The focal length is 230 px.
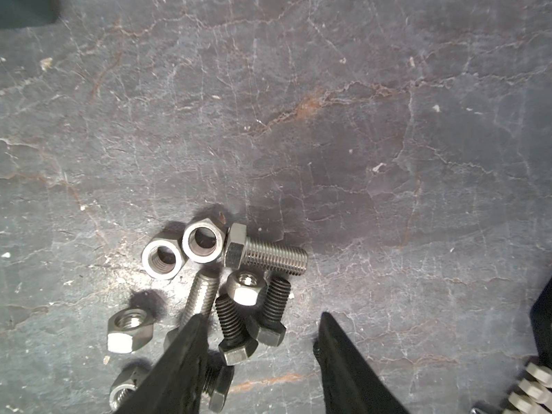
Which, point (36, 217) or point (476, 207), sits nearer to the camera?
point (36, 217)

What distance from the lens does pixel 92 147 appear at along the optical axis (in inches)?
5.15

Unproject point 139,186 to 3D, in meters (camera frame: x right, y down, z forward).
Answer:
(-0.084, -0.012, 0.137)

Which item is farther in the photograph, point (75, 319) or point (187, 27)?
point (75, 319)

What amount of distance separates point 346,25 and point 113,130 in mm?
147

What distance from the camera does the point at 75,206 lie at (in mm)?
135

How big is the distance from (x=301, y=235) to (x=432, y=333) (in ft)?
0.374

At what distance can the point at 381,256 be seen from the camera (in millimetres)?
157

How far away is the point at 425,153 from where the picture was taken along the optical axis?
0.148 m

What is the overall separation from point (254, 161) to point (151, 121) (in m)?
0.065

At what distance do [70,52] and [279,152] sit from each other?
0.130 metres

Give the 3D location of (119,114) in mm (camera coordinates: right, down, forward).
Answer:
(-92, -51, 129)

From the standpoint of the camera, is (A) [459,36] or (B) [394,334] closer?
(A) [459,36]

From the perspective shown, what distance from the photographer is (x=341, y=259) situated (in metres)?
0.155

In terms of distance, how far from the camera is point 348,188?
0.148m

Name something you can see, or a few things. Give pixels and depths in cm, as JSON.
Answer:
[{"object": "loose screws", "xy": [267, 256], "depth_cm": 13.4}]

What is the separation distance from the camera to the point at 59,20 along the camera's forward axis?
11.8 centimetres

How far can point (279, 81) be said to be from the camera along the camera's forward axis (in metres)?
0.134
